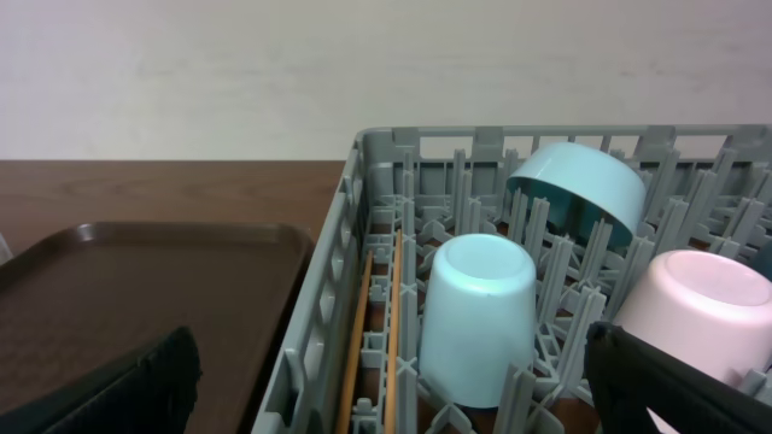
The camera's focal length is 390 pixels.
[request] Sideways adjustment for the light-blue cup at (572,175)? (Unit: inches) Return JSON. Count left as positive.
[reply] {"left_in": -5.8}
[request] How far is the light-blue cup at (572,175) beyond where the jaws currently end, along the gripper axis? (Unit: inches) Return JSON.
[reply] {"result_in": 8.7}
